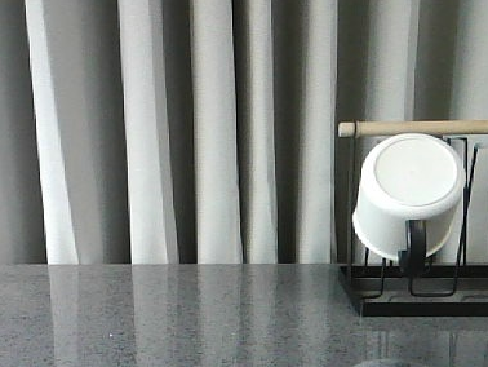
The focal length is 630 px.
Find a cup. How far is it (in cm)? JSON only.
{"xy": [411, 188], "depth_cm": 54.5}
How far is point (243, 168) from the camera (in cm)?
77.8
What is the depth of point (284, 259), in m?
0.81
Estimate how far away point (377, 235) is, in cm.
58.9
